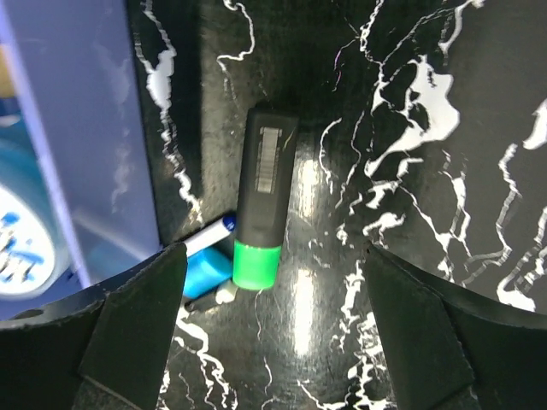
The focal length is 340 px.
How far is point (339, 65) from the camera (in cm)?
14.6
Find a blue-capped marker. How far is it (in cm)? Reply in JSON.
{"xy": [217, 231], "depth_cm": 19.2}
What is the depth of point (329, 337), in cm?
24.4
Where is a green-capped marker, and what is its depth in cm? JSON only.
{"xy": [270, 132], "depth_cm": 15.4}
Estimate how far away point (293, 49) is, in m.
0.145
